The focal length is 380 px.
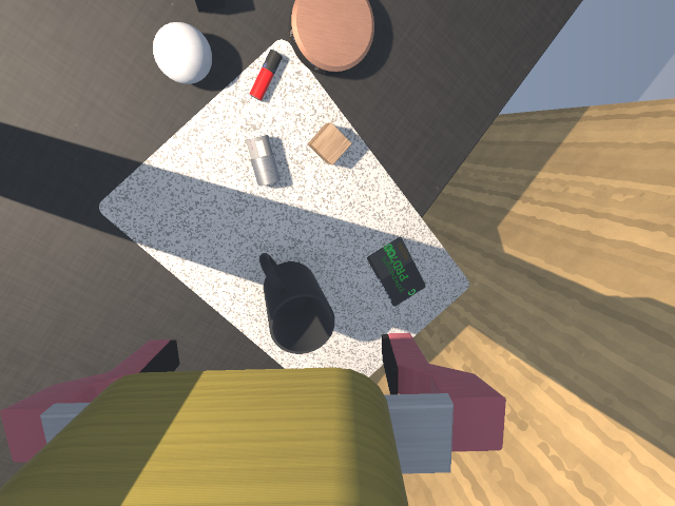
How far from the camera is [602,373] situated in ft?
1.813

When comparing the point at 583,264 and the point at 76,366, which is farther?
the point at 583,264

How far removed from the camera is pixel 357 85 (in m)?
0.429

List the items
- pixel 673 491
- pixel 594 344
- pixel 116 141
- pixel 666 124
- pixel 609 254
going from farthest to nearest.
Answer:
pixel 666 124 > pixel 609 254 > pixel 594 344 > pixel 673 491 > pixel 116 141

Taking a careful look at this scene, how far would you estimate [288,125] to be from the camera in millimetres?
423

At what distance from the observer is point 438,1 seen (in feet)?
1.391

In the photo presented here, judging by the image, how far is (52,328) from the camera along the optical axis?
0.425 metres

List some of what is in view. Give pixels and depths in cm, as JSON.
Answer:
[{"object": "mug", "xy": [300, 314], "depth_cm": 46.7}, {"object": "card", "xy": [397, 271], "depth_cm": 50.7}, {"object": "block", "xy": [329, 143], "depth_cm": 40.8}, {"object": "battery", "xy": [263, 160], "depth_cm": 40.2}, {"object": "can", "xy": [331, 34], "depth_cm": 37.5}, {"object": "ball", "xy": [182, 53], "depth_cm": 33.6}]

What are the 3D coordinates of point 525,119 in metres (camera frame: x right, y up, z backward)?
(0.524, 0.372, -1.052)

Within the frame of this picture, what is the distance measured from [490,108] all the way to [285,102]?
0.258 meters

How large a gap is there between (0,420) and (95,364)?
123 millimetres

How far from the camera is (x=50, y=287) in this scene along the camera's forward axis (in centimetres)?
41.2

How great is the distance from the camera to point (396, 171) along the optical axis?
469 mm

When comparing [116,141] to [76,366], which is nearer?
[116,141]

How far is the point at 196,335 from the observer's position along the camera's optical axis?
46.7cm

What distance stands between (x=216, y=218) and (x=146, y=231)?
0.077 meters

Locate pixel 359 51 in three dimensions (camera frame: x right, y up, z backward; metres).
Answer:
(0.022, 0.206, -0.386)

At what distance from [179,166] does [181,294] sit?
15.0 centimetres
